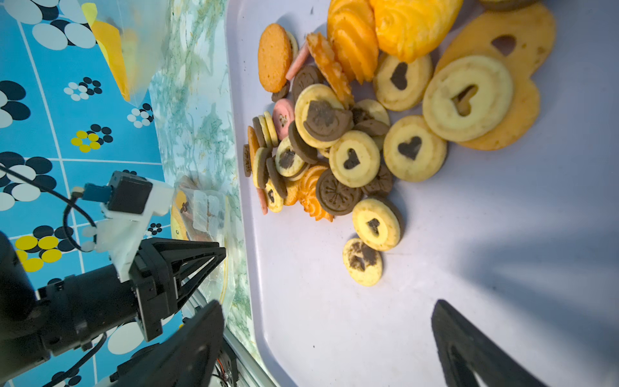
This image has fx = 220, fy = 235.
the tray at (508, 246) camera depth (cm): 10
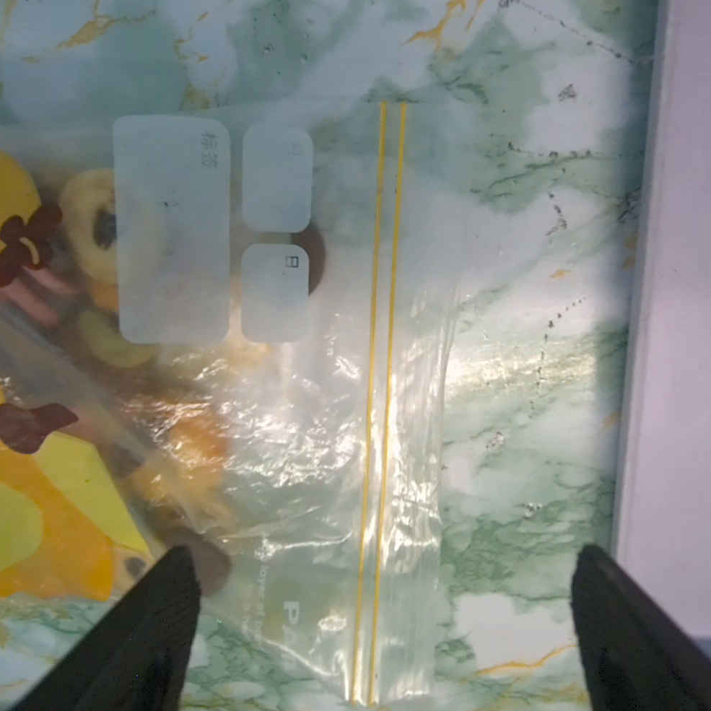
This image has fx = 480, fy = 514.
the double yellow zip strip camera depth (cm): 21
